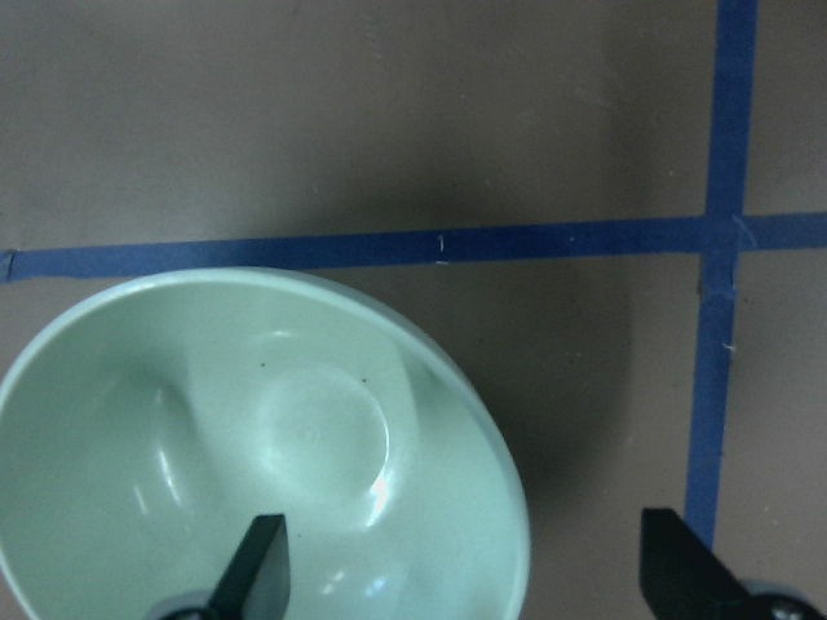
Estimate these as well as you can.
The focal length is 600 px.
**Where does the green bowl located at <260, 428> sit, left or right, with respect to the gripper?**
left

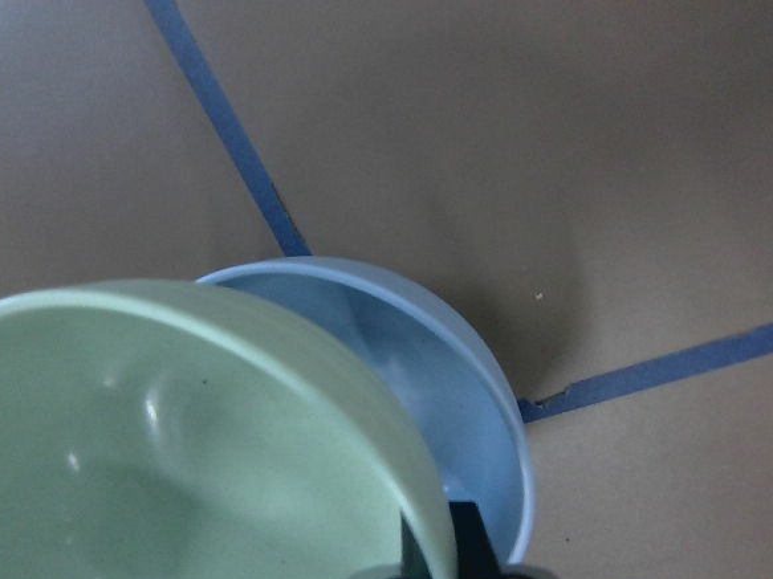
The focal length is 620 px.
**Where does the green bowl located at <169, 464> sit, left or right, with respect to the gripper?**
left

